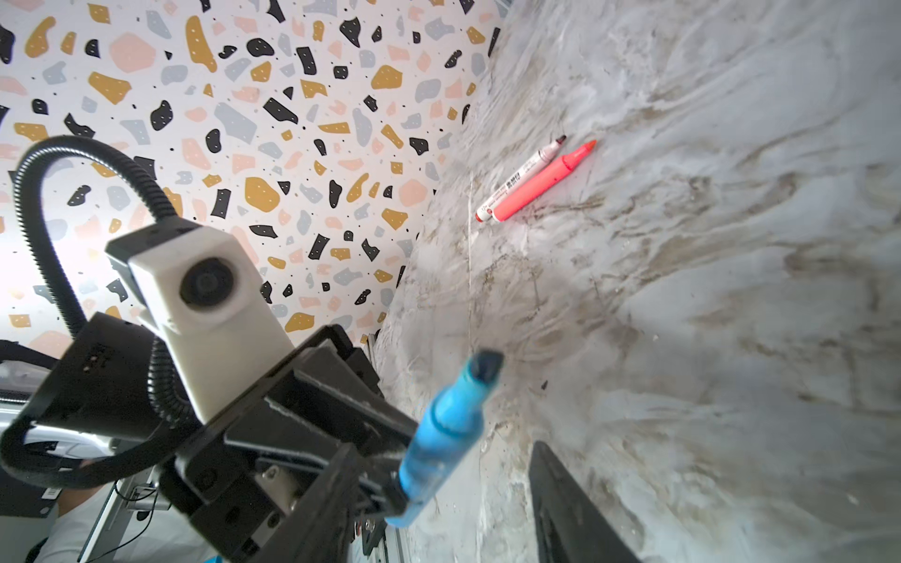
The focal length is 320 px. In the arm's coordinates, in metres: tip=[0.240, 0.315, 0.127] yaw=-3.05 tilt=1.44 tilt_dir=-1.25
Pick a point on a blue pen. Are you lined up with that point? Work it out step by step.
Blue pen: at (452, 425)
Spot straight below the gripper: (440, 458)
Offset right in the image ≈ 0.024 m
Offset up in the image ≈ -0.002 m
Image right, in the arm's axes = (cos(yaw), sin(yaw)) = (cos(-3.05), sin(-3.05)) = (-0.996, -0.091)
Image up, in the arm's axes = (-sin(yaw), cos(yaw)) = (0.091, -0.996)
Move = offset right × image right + offset up × image up = 0.024 × (-0.996, -0.091) + (-0.002) × (0.091, -0.996) = (-0.024, 0.000) m
Target = tip + move = (0.240, 0.315) + (-0.024, 0.000) = (0.216, 0.315) m
Length of the move = √((-0.024)² + 0.000²) = 0.024 m
Lined up (within 0.02 m)? 0.024 ≥ 0.02, so no
